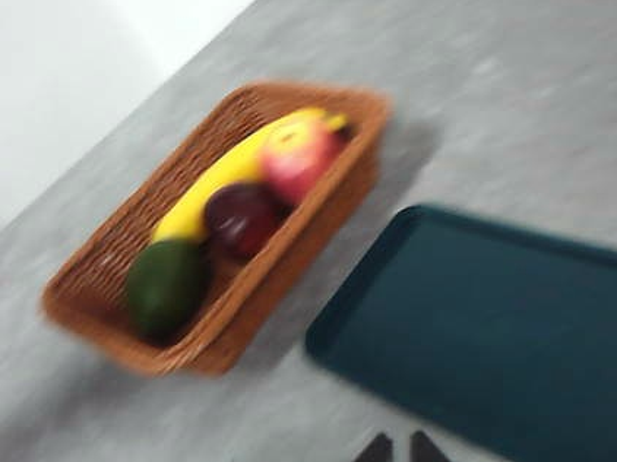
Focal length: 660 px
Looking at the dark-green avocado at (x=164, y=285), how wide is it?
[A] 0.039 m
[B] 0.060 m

[B]

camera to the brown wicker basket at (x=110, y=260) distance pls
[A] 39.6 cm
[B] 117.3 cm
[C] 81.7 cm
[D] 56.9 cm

[D]

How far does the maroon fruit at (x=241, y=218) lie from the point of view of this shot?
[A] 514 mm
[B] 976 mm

[A]

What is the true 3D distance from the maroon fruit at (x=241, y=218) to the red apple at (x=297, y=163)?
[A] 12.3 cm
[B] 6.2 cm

[B]

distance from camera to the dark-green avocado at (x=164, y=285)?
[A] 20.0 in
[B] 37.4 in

[A]

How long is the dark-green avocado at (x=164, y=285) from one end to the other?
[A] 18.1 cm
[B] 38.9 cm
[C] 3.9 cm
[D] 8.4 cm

[D]

